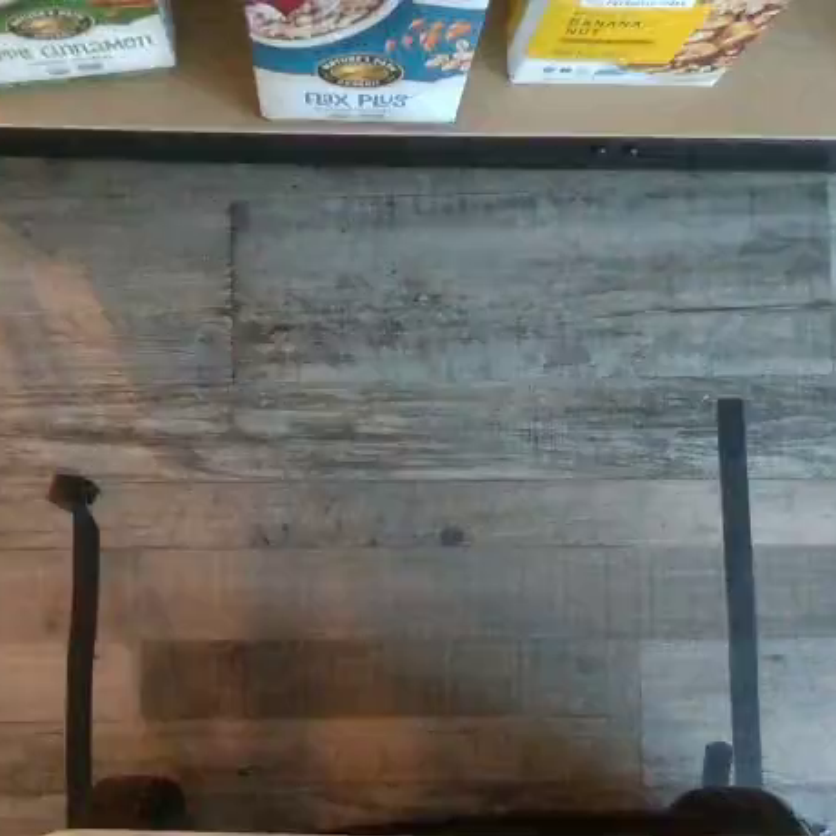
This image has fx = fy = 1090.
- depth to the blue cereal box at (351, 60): 61.4 cm.
